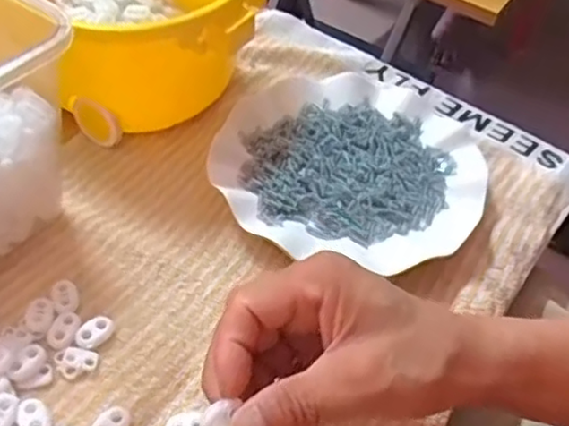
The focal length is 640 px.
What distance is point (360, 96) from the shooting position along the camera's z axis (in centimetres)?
49.5

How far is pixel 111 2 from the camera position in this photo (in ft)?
1.684

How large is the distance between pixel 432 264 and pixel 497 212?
8.5cm

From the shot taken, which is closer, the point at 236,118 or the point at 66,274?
the point at 66,274

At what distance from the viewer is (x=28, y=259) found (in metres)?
0.391

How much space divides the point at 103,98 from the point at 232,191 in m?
0.110

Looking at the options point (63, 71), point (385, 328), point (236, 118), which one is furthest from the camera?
point (236, 118)

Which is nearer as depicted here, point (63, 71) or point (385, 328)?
point (385, 328)

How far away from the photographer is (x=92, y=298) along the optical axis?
0.380 meters

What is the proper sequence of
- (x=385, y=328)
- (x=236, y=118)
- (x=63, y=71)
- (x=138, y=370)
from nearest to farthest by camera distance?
(x=385, y=328)
(x=138, y=370)
(x=63, y=71)
(x=236, y=118)

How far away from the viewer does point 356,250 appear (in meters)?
0.412

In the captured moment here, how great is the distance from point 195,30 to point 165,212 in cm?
12.1

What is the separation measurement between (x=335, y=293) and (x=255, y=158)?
0.607 ft

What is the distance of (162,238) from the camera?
0.417m

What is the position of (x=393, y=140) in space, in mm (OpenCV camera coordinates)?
(80, -53, 473)

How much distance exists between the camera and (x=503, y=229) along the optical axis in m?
0.451

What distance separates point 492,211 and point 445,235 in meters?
0.055

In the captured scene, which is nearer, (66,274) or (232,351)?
(232,351)

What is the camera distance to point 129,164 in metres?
0.456

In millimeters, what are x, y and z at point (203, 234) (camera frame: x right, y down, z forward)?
(-53, 14, 425)

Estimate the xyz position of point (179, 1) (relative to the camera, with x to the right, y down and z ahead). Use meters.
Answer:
(-0.084, -0.170, 0.517)

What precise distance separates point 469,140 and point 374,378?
26.4 centimetres

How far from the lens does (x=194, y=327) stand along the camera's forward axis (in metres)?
0.376
